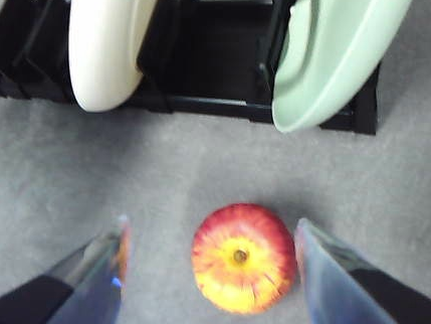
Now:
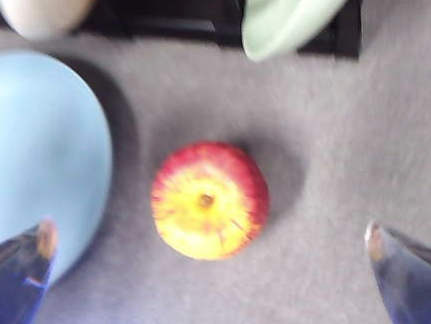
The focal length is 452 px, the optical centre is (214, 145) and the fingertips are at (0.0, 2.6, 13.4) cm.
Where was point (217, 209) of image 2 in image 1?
[251, 264]
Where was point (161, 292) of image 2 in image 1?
out of view
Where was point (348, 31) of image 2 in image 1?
[365, 109]
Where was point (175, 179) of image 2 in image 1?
[213, 235]
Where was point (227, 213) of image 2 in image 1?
[260, 268]
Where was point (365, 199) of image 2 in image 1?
[386, 262]
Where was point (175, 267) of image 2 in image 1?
[207, 323]
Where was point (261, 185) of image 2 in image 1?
[290, 244]
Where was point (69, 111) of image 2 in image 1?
[114, 176]
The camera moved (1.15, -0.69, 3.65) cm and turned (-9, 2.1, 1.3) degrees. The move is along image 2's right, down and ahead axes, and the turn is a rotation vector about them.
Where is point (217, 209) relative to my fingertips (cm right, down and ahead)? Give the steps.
Same point in image 1: (251, 264)
Lens distortion: small
With the camera's turn undone = (251, 264) rotated by (9, -2.1, -1.3) degrees = (235, 190)
Parallax in y = 190 - 209 = -19 px
Pixels from centre = 190 - 145 = 45 px
Depth = (focal length × move down - pixels from centre × move ahead) / parallax = (452 × (-0.69) - 45 × 3.65) / (-19) = (-311.88 - 164.25) / (-19) = -476.13 / (-19) = 25.1 cm
Right of the camera = (x - centre x) × depth / focal length = (217 - 214) × 25.1 / 452 = 0.2 cm
Down from the camera = (y - centre y) × depth / focal length = (209 - 145) × 25.1 / 452 = 3.6 cm
Offset = (right, down, depth) - fingertips = (0.2, 3.6, 25.1) - (0.0, 2.6, 13.4) = (0.2, 1.0, 11.7) cm
Between the fingers? no
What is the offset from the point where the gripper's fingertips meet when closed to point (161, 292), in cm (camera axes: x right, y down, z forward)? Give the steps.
Same point in image 1: out of view, so can't triangulate
Depth by eye ≈ 31.4 cm
Right of the camera = (x - centre x) × depth / focal length = (161 - 214) × 31.4 / 452 = -3.7 cm
Down from the camera = (y - centre y) × depth / focal length = (292 - 145) × 31.4 / 452 = 10.2 cm
Offset = (right, down, depth) - fingertips = (-3.7, 10.2, 31.4) - (0.0, 2.6, 13.4) = (-3.7, 7.6, 18.0) cm
Between the fingers? no
